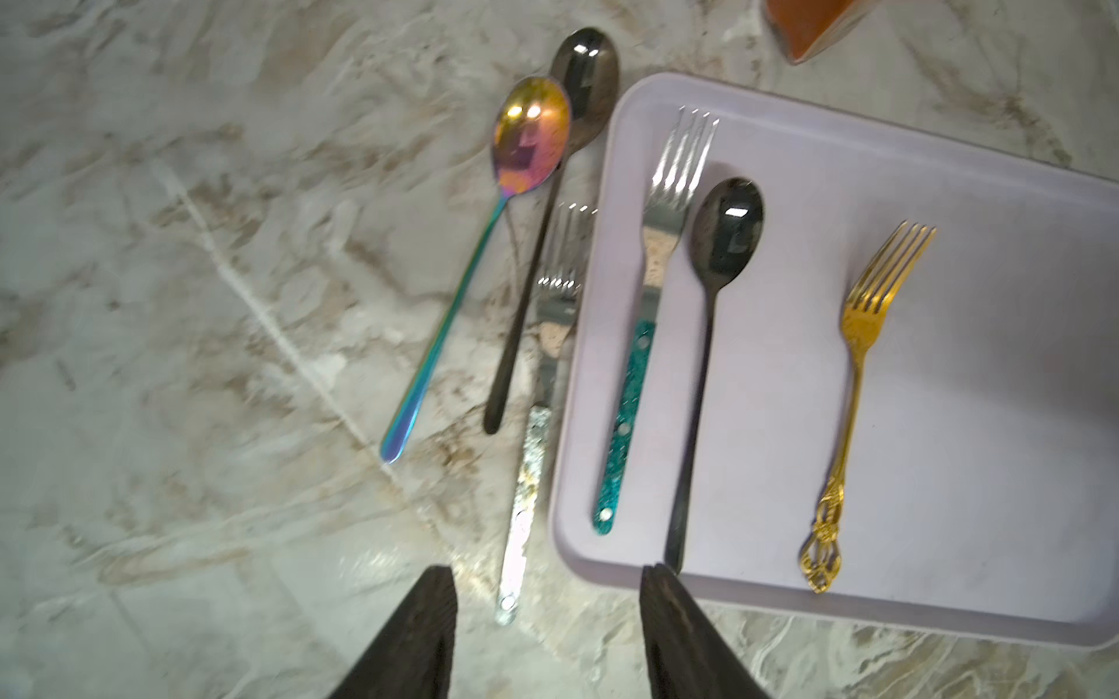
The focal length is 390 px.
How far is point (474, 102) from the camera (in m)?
0.22
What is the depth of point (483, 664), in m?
0.23
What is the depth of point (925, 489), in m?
0.25
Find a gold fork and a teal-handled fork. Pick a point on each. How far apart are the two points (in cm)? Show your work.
Gold fork: pixel (872, 295), depth ≈ 23.2 cm
Teal-handled fork: pixel (682, 161), depth ≈ 23.0 cm
Gap in the image plane ≈ 13.5 cm
Depth gap = 23.2 - 23.0 = 0.2 cm
Straight-line distance = √(gap in the image plane² + depth gap²) = √(13.5² + 0.2²) = 13.5 cm
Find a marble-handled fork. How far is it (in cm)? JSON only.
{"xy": [565, 258], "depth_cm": 22.7}
